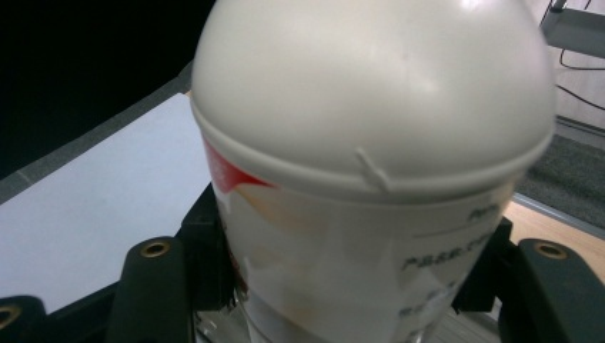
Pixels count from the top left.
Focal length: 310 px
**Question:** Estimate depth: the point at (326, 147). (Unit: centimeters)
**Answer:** 4.8 cm.

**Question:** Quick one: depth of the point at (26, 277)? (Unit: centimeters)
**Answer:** 28.3 cm.

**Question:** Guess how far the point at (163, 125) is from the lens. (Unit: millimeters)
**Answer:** 412 mm.

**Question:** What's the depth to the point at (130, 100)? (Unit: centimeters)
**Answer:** 129.4 cm.

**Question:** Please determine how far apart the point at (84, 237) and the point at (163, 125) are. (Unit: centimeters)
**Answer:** 16.9 cm.

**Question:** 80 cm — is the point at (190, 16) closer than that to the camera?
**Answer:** No.

